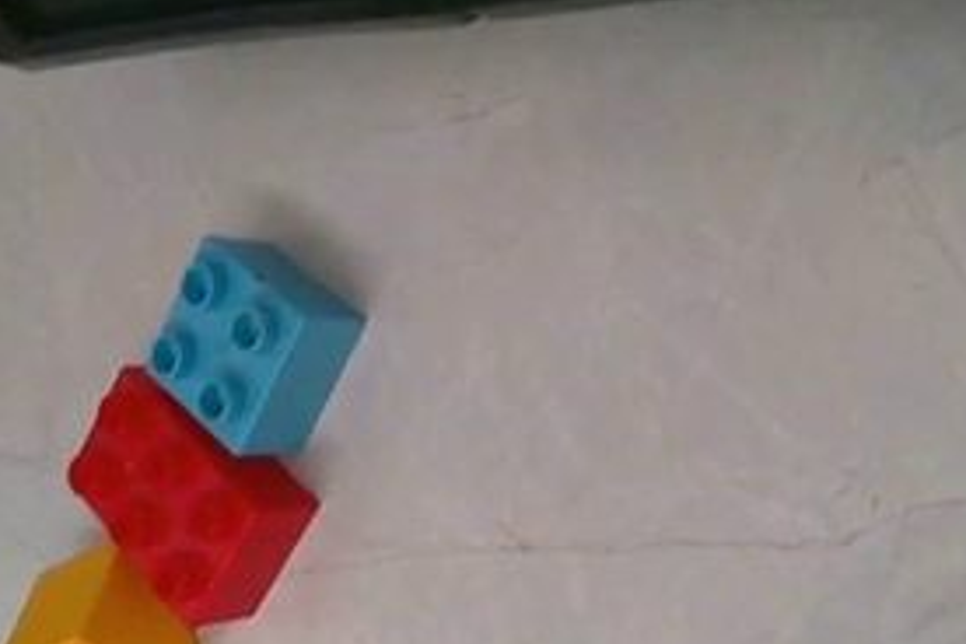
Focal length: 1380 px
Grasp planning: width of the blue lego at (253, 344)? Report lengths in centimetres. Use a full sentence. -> The estimated width of the blue lego at (253, 344) is 3.6 centimetres.
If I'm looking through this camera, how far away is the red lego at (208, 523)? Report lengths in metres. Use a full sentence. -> The distance between the lens and the red lego at (208, 523) is 0.272 metres.
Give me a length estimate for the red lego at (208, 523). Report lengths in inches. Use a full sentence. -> The physical length of the red lego at (208, 523) comes to roughly 2.0 inches.
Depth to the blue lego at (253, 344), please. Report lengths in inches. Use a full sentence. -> From the lens, the blue lego at (253, 344) is about 10.2 inches away.
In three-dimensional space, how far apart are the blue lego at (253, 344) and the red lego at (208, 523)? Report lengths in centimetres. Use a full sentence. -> Going straight from the blue lego at (253, 344) to the red lego at (208, 523) covers 3.8 centimetres.
